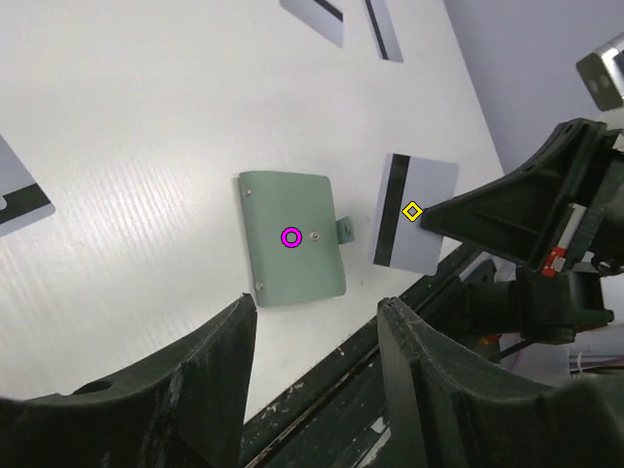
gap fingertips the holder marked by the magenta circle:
17.5 cm
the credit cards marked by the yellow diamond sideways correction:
right by 6.3 cm
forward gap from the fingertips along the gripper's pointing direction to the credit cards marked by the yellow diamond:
13.6 cm
